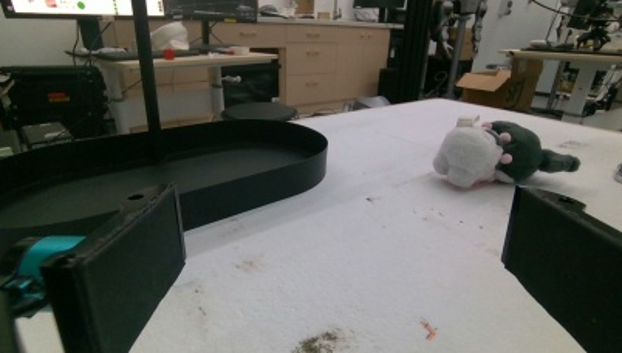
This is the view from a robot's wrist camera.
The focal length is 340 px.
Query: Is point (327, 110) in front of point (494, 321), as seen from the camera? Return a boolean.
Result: false
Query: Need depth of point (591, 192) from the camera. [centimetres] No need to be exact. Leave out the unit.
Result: 32
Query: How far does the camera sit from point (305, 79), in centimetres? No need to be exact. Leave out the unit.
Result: 305
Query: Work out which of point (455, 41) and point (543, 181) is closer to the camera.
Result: point (543, 181)
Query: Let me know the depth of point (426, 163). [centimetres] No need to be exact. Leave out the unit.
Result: 38
